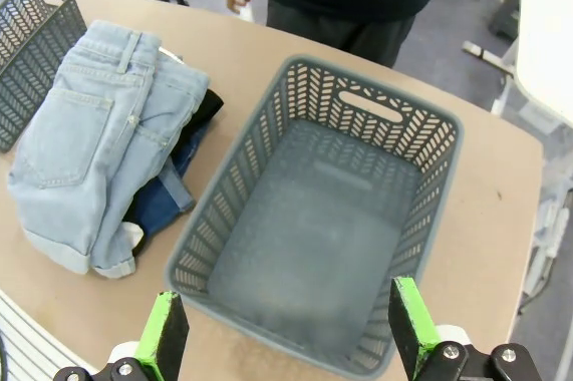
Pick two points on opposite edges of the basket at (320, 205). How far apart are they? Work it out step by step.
Actual size ≈ 22.0 cm
Edge pixels: (219, 168), (427, 257)
Size in the image = √((427 − 219)² + (257 − 168)²) = 226 px
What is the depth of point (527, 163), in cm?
51.3
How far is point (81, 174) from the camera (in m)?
0.37
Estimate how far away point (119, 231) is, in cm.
39.4
